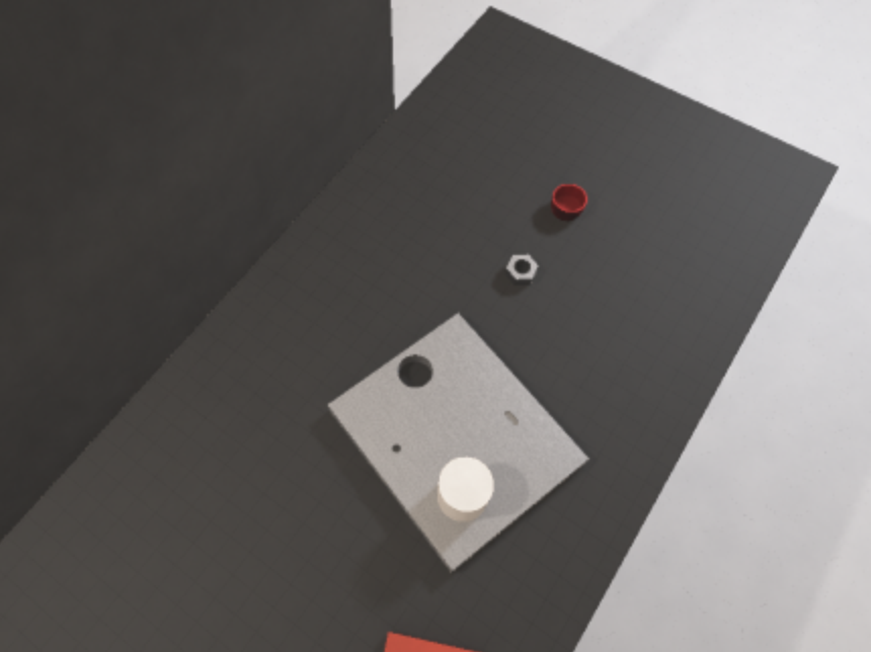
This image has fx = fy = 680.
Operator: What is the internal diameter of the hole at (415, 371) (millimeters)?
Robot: Approximately 39 mm.
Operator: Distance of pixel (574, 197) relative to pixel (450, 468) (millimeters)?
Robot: Approximately 402 mm.
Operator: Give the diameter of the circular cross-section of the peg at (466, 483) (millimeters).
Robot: Approximately 51 mm.
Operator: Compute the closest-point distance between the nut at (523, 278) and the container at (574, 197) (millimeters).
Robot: Approximately 73 mm.
